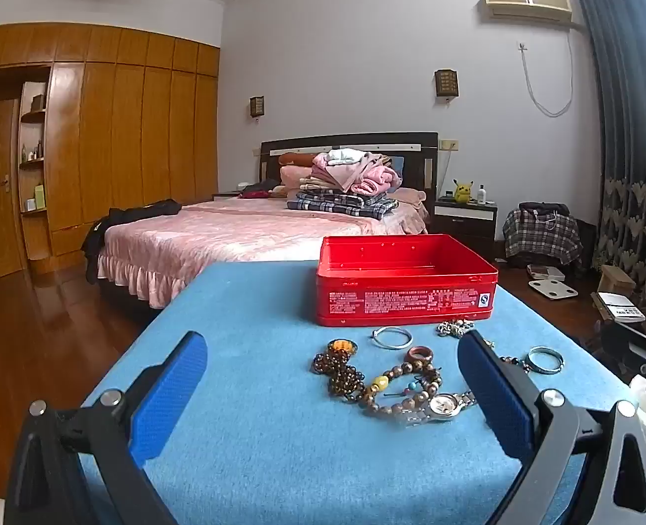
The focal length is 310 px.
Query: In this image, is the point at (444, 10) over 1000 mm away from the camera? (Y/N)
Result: Y
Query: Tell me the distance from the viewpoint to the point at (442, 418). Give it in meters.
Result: About 0.213 m
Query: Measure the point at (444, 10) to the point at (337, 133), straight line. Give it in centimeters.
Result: About 166.5 cm
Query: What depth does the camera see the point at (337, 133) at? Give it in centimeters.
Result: About 279.4 cm
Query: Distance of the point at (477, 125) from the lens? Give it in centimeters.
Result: About 212.4 cm
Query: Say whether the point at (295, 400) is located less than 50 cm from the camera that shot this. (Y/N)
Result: Y
